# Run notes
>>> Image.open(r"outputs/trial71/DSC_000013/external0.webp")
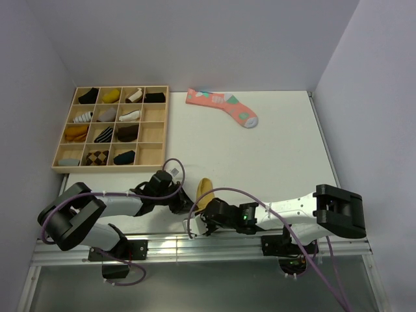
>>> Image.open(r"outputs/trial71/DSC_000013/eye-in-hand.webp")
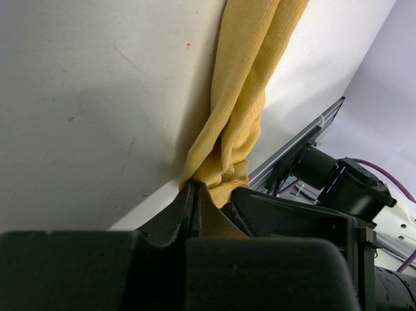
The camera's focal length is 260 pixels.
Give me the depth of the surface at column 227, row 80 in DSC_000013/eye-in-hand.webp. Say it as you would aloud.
twelve centimetres

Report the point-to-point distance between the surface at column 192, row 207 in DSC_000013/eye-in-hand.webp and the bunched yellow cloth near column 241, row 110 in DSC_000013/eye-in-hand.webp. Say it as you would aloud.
six centimetres

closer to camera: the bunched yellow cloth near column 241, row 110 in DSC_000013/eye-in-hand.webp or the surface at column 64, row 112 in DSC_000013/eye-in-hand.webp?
the surface at column 64, row 112 in DSC_000013/eye-in-hand.webp

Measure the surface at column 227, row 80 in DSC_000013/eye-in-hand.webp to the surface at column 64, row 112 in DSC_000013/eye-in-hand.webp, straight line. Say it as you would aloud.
seven centimetres

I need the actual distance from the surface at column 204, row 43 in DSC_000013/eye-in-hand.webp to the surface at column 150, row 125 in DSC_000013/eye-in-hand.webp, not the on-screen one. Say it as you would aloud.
four centimetres

